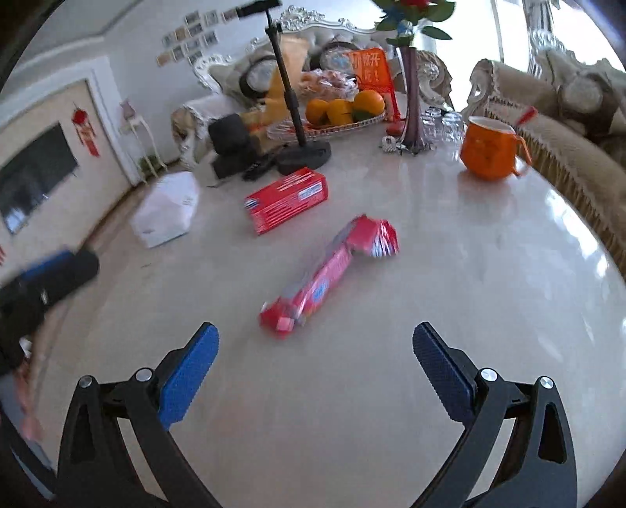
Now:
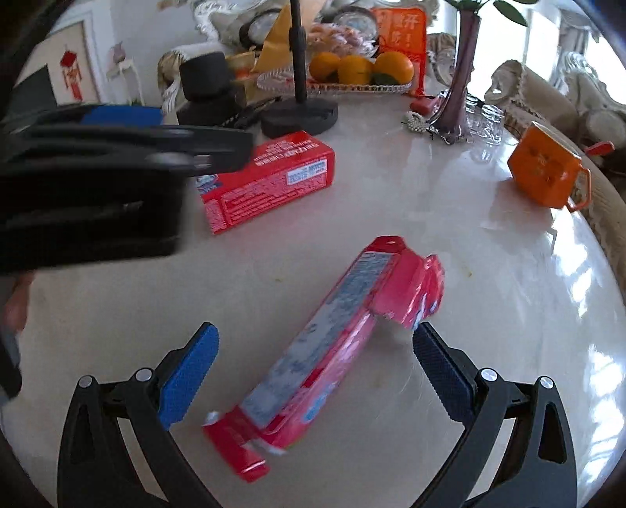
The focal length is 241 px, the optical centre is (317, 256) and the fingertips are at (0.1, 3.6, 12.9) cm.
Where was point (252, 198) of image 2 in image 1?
[280, 210]
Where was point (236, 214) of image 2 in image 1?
[272, 220]
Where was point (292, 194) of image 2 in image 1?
[304, 205]
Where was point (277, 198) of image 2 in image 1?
[295, 209]
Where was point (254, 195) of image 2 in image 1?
[281, 207]
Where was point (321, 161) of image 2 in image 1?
[318, 183]
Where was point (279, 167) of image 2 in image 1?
[293, 190]
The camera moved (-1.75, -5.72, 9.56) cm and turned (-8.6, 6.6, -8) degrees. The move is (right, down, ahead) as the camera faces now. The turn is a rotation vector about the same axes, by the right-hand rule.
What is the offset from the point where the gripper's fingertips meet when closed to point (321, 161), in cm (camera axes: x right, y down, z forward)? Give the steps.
In image 1: (318, 183)
Lens distortion: too large to triangulate
Depth ≈ 16.8 cm
Right of the camera ≈ 0.3 cm
Down from the camera ≈ -7.1 cm
Offset = (right, down, depth) - fingertips = (0.3, -7.1, 16.8) - (0.1, 3.6, 12.9) = (0.2, -10.7, 3.9) cm
Between the fingers? no
